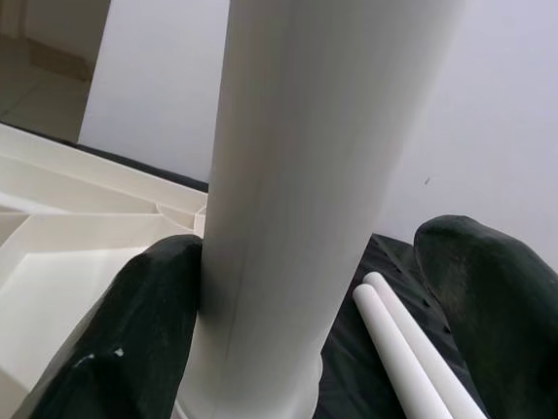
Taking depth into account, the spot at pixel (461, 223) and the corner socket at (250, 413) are 2.7 inches apart.
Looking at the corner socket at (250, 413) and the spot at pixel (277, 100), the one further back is the corner socket at (250, 413).
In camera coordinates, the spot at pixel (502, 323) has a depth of 2.7 inches.
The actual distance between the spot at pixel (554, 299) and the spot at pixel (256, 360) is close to 2.3 inches.
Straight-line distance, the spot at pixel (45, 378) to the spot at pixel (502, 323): 3.0 inches.
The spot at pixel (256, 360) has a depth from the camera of 3.5 inches.
